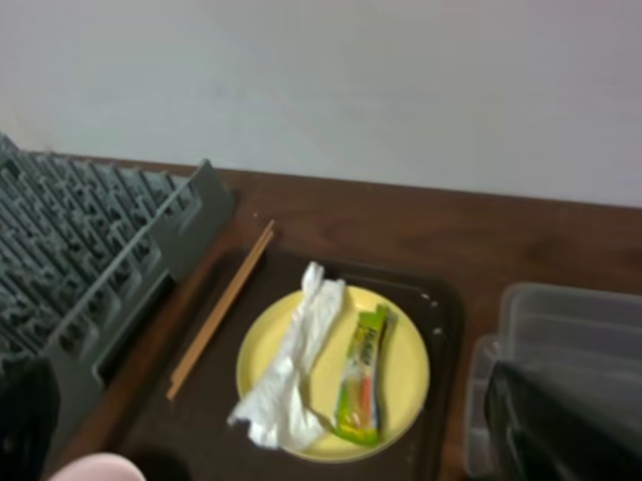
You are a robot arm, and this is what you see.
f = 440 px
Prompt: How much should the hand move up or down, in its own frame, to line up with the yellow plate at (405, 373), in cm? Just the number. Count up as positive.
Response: -21.6

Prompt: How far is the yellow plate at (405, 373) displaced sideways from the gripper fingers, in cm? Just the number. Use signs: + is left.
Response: -13.1

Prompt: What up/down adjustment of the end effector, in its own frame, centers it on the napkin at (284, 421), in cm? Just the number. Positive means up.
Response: -24.0

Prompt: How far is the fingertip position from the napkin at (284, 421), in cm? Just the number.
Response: 32.2

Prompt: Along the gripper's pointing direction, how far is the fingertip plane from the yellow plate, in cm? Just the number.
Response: 25.0

